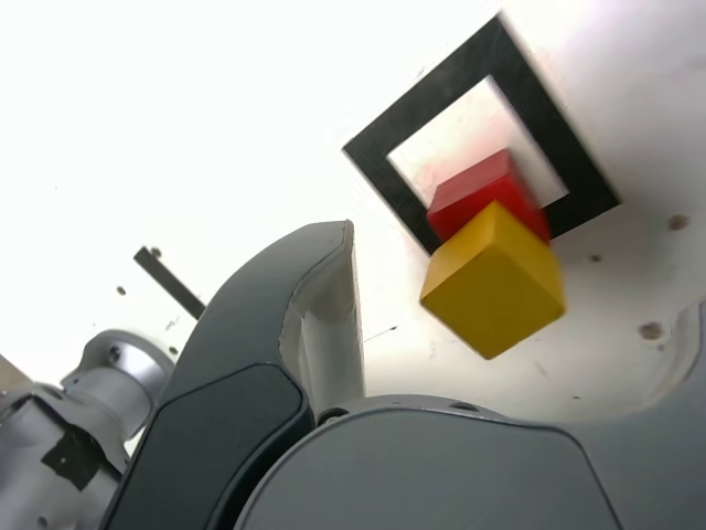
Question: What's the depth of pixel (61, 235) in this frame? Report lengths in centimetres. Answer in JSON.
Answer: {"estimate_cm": 33.9}

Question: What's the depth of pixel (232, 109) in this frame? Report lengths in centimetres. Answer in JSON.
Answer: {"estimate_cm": 24.2}

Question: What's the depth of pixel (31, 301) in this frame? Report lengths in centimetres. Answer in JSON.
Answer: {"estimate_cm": 40.0}

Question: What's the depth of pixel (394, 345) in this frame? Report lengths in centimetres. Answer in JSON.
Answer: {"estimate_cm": 29.6}

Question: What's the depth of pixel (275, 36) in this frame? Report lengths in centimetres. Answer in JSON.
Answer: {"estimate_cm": 21.5}

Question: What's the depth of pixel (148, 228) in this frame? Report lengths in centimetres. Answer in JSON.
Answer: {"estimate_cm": 30.7}

